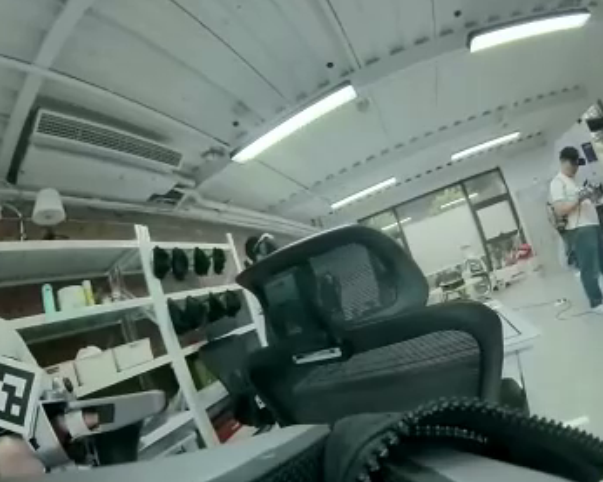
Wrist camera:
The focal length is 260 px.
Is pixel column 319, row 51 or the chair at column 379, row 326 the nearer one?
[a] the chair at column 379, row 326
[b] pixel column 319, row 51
a
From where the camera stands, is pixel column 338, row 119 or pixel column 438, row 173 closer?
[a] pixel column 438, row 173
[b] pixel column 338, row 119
b
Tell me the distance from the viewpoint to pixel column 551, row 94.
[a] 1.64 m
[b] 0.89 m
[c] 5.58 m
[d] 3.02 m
d
